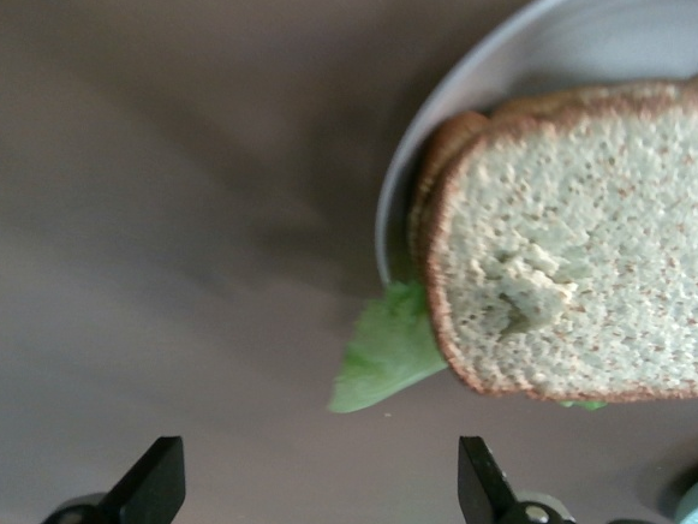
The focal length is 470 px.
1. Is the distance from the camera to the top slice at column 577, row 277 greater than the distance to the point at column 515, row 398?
no
